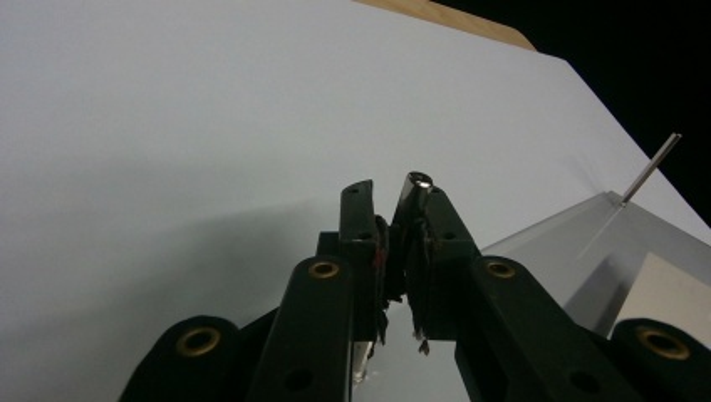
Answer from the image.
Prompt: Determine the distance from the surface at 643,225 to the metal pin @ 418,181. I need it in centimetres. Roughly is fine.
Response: It comes to 34 centimetres.

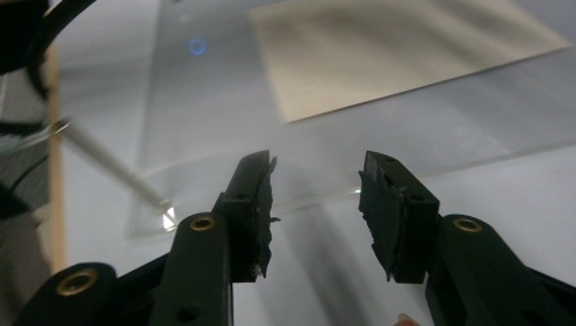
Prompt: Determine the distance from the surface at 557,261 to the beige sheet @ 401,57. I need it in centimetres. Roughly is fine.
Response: It comes to 14 centimetres.

